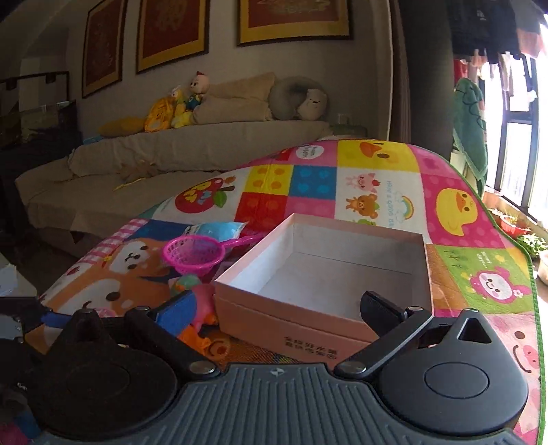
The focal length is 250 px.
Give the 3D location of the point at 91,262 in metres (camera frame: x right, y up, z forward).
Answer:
(-0.340, -0.056, 0.375)

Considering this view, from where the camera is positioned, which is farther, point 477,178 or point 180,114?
point 180,114

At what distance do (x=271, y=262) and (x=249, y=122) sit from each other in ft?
3.627

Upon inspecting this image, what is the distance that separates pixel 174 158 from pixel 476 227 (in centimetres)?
151.2

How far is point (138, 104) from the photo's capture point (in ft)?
5.294

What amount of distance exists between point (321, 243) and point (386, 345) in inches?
12.49

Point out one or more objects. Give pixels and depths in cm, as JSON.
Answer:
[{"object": "basket", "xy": [193, 255], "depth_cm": 34.0}, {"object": "box", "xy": [325, 274], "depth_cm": 35.4}, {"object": "beige sofa", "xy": [154, 170], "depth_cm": 139.8}]

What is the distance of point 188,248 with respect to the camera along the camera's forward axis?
0.339m

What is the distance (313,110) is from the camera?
1.213 meters

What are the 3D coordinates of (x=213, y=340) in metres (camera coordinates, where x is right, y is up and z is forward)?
(-0.066, -0.115, 0.246)

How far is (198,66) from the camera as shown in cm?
138.5

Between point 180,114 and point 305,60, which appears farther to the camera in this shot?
point 180,114

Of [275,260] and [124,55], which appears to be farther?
[124,55]

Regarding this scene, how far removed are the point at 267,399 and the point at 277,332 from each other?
0.583 ft

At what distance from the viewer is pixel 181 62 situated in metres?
1.398

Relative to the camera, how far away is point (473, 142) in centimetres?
105.1

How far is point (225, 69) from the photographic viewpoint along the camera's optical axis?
1349 mm

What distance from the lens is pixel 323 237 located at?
0.377 metres
